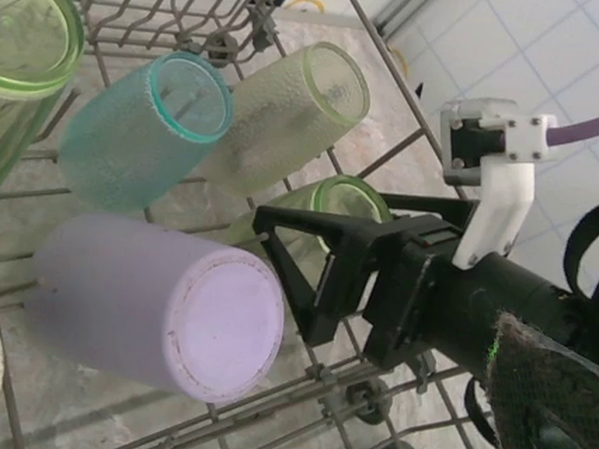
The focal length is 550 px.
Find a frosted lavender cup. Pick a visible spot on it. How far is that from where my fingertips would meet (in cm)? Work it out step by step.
Where the fingertips would meet: at (230, 358), depth ≈ 9.6 cm
Frosted lavender cup: at (163, 307), depth ≈ 20.7 cm
Ahead = object depth − fingertip depth = 20.7 − 9.6 = 11.1 cm
Right of the fingertips ≈ -2.4 cm
Down from the fingertips ≈ 1.9 cm
Total distance = √(ahead² + right² + down²) = √(11.1² + (-2.4)² + 1.9²) = 11.5 cm
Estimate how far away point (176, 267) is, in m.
0.216
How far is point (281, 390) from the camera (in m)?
0.391
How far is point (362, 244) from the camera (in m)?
0.241
